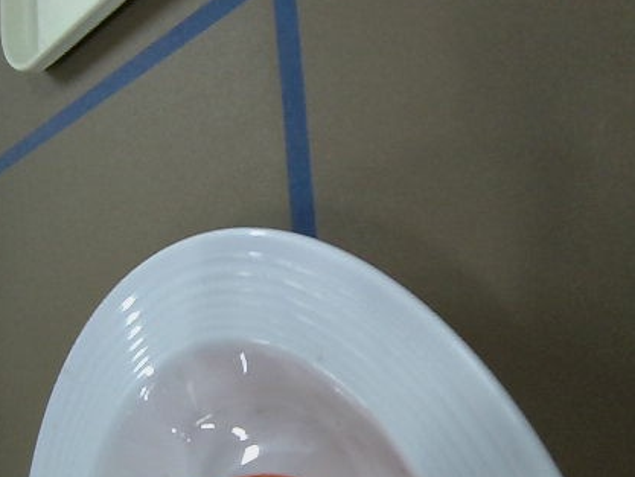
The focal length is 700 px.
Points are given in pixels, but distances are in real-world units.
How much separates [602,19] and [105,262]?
8.57 inches

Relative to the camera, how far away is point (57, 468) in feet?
0.769

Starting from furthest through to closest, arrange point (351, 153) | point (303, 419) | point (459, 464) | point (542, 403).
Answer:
point (351, 153)
point (303, 419)
point (542, 403)
point (459, 464)

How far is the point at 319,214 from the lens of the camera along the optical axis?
0.215 metres

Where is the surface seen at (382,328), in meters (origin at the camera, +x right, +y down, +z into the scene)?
(0.014, 0.019, 0.151)

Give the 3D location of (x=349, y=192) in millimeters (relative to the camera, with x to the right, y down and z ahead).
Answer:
(9, -13, 208)

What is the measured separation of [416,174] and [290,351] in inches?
2.34

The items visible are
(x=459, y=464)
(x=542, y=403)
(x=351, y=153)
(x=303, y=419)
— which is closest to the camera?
(x=459, y=464)

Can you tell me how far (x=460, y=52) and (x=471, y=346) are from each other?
0.076 m

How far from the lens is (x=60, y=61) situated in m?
0.351

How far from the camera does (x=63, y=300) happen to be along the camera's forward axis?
0.325m

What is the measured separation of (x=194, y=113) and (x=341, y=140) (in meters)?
0.079

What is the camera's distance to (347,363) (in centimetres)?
15.8

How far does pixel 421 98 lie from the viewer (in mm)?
194

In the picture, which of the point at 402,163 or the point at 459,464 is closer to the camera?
the point at 459,464

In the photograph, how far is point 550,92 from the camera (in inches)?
6.59

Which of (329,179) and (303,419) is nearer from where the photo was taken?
(303,419)

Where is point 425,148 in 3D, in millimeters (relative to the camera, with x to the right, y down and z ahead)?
(29, -24, 190)

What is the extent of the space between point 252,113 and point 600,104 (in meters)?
0.120

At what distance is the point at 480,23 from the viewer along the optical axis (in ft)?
0.601

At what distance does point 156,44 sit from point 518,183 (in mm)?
178

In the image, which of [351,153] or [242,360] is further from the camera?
[351,153]

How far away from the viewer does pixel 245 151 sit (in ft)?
0.798
